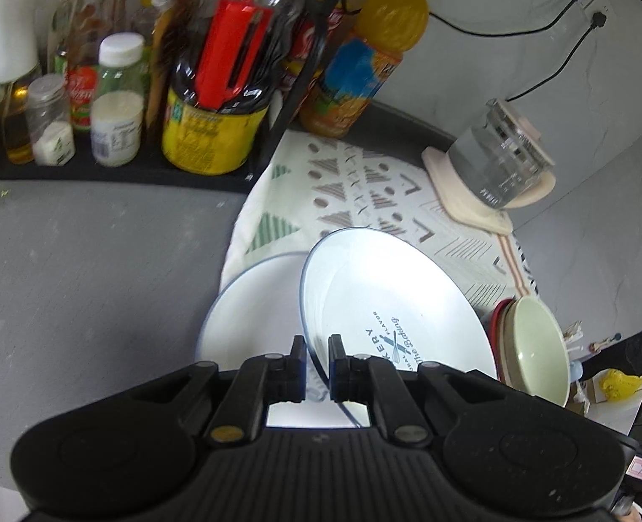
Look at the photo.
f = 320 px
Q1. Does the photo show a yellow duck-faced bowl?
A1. no

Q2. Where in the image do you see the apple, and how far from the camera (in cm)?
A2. apple not found

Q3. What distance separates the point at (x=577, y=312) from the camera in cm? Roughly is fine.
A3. 84

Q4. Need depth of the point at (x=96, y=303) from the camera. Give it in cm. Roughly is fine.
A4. 21

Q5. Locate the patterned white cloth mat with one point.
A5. (x=356, y=184)

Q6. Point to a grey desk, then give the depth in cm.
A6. (x=91, y=273), 22 cm

